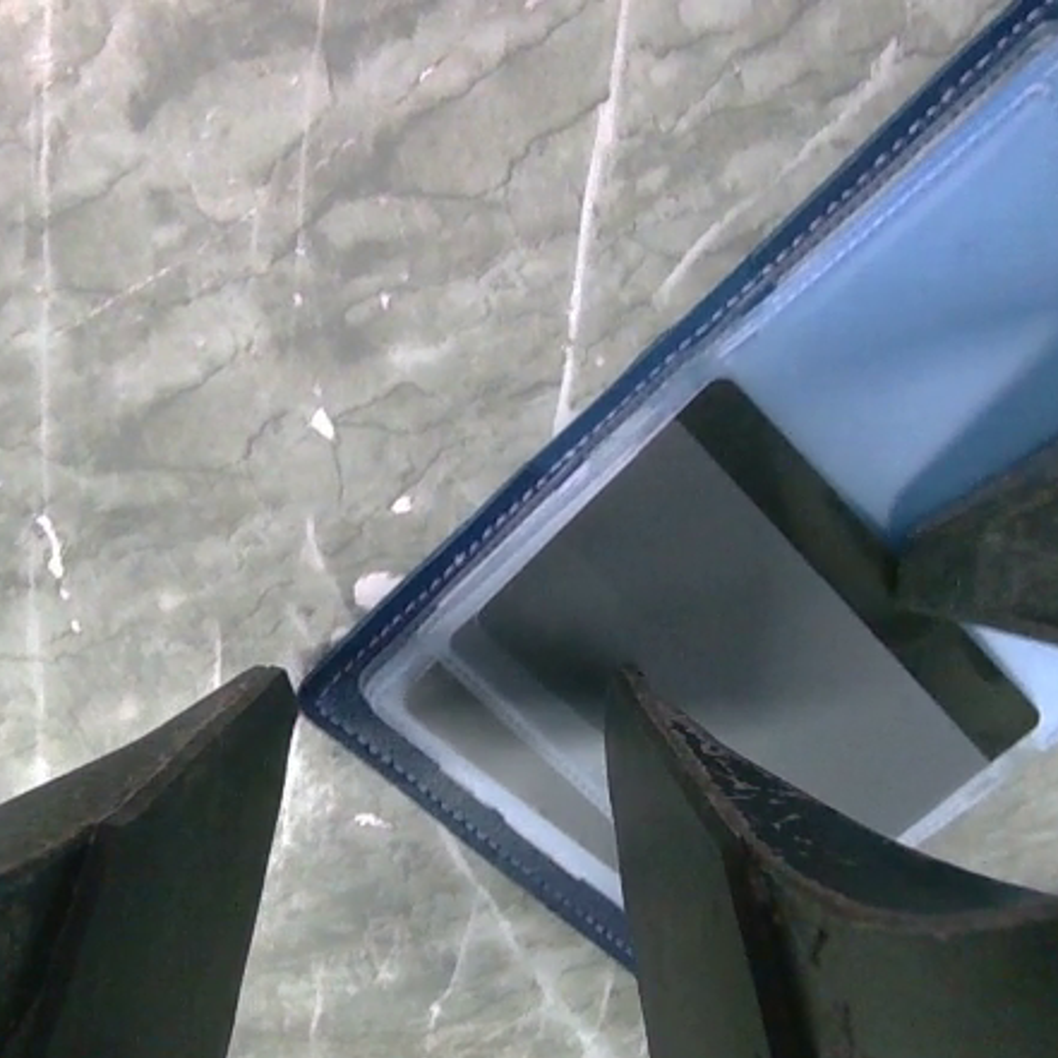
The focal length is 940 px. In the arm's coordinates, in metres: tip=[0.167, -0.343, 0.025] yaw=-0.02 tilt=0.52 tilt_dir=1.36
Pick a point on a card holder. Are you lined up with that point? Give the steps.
Card holder: pixel (1025, 250)
Going straight down, the gripper lands at: (483, 667)
Offset right in the image ≈ 0.083 m
Offset up in the image ≈ 0.067 m
Image right, in the arm's axes = (cos(yaw), sin(yaw)) = (cos(-0.02), sin(-0.02)) = (1.000, -0.020)
Image up, in the arm's axes = (-sin(yaw), cos(yaw)) = (0.020, 1.000)
Move = offset right × image right + offset up × image up = 0.083 × (1.000, -0.020) + 0.067 × (0.020, 1.000) = (0.084, 0.065) m
Target = tip + move = (0.167, -0.343) + (0.084, 0.065) = (0.251, -0.278) m
Distance to move = √(0.084² + 0.065²) = 0.106 m
Lined up (within 0.02 m)? 0.106 ≥ 0.02, so no
